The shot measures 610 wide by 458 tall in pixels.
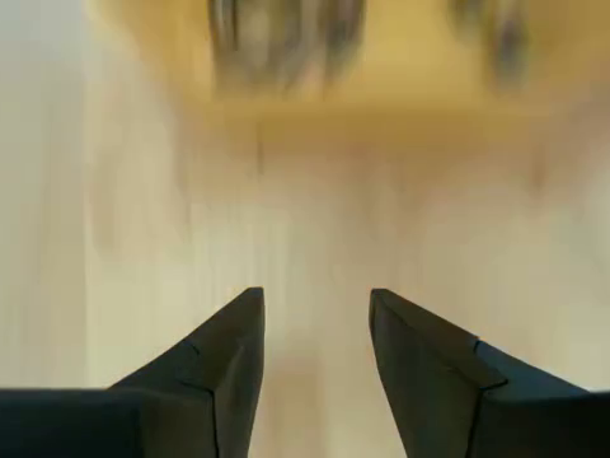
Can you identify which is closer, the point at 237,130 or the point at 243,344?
the point at 243,344

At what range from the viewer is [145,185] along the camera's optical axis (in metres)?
0.183

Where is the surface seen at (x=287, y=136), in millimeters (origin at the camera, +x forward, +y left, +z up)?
(193, 8, 43)

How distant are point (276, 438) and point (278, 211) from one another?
9.3cm

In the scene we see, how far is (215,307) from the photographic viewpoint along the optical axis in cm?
17.2

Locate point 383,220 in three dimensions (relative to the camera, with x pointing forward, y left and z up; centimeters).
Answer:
(18.6, -3.5, 0.4)

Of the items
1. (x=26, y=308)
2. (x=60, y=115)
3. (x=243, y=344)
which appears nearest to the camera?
(x=243, y=344)

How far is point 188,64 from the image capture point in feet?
0.646

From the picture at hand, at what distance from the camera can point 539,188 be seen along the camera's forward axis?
0.640ft

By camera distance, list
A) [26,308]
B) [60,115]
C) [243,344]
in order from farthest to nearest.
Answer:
[60,115] → [26,308] → [243,344]

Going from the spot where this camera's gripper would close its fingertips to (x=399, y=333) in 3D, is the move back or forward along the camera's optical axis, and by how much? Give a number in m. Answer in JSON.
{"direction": "back", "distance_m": 0.019}

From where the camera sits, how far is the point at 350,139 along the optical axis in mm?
194

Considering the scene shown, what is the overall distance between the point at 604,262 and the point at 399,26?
0.146 m

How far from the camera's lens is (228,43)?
19.8 cm

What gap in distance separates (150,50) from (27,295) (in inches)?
5.02

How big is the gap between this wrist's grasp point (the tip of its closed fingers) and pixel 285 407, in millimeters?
76

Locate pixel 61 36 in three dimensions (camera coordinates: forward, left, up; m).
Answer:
(0.199, 0.121, 0.096)

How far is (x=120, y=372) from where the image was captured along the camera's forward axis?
0.535 feet

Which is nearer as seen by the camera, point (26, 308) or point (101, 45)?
point (26, 308)

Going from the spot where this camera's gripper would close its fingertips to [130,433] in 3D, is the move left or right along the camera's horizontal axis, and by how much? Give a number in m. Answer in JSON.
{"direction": "left", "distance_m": 0.021}

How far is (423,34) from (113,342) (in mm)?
203

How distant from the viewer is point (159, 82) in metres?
0.196

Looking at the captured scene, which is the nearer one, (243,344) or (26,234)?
(243,344)

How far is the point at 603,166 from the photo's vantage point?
0.657 ft

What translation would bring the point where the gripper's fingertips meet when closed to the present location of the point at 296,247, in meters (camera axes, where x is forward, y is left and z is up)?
(0.071, 0.009, 0.012)

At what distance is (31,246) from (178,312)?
0.071 metres

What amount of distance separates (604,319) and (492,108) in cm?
10.7
